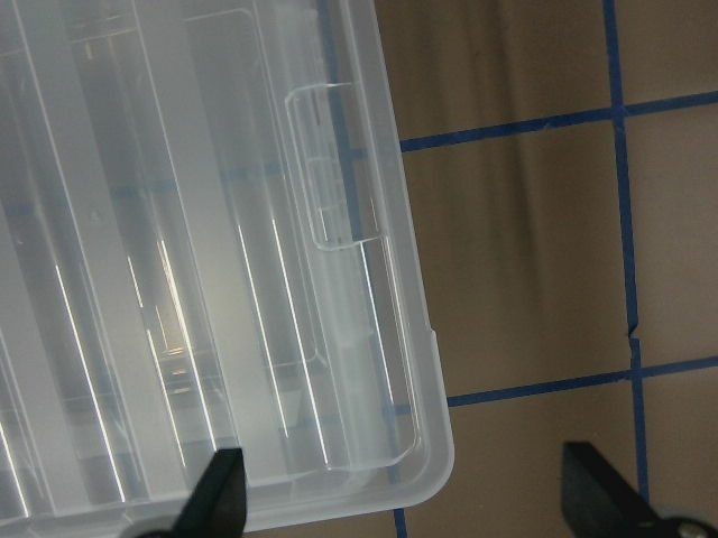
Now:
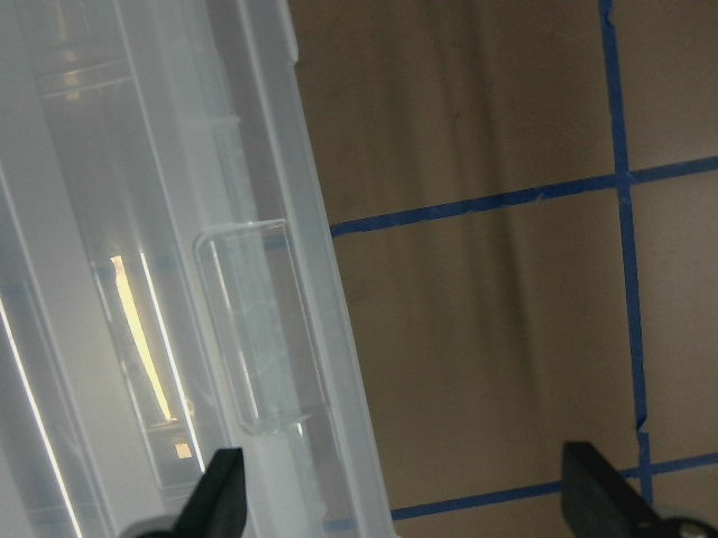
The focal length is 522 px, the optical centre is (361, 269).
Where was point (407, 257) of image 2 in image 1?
[432, 177]
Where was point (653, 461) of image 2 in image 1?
[643, 364]
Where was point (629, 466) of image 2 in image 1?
[622, 369]
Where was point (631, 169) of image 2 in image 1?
[625, 104]
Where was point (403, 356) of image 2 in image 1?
[426, 265]
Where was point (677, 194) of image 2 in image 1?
[664, 126]
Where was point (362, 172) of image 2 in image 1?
[395, 101]
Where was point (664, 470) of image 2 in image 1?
[654, 373]
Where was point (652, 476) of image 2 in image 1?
[642, 379]
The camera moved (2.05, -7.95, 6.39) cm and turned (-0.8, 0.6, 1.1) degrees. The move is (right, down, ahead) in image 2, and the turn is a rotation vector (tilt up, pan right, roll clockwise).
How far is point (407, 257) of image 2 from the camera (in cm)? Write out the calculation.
In image 1: (432, 177)
Lens distortion: small
With the camera's turn undone = (432, 177) rotated by (0.8, -0.6, -1.1) degrees = (425, 168)
Parallax in y = 168 - 257 = -89 px
Pixels from centre = 168 - 269 = -101 px
Depth = (focal length * move down - pixels from centre * move ahead) / parallax = (522 * (-7.95) - (-101) * 6.39) / (-89) = (-4149.9 - (-645.39)) / (-89) = -3504.51 / (-89) = 39.4 cm
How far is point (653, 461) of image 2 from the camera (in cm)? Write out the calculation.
In image 1: (643, 364)
Lens distortion: small
With the camera's turn undone = (643, 364) rotated by (0.8, -0.6, -1.1) degrees = (637, 351)
Parallax in y = 351 - 461 = -110 px
Pixels from centre = 351 - 269 = 82 px
Depth = (focal length * move down - pixels from centre * move ahead) / parallax = (522 * (-7.95) - 82 * 6.39) / (-110) = (-4149.9 - 523.98) / (-110) = -4673.88 / (-110) = 42.5 cm
